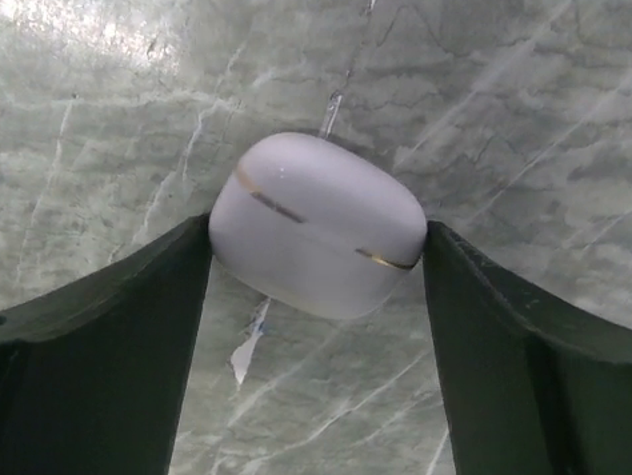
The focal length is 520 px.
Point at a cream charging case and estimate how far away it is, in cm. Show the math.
Location: (315, 227)
Edges: (228, 180), (404, 275)
Size in pixels = √((404 - 228)² + (275 - 180)²) = 200 px
Actual size ≈ 5.1 cm
Depth = focal length × actual size / size in pixels = 520 × 5.1 / 200 = 13.3 cm
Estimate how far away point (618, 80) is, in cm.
13.9
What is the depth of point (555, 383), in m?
0.061
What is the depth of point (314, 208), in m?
0.125
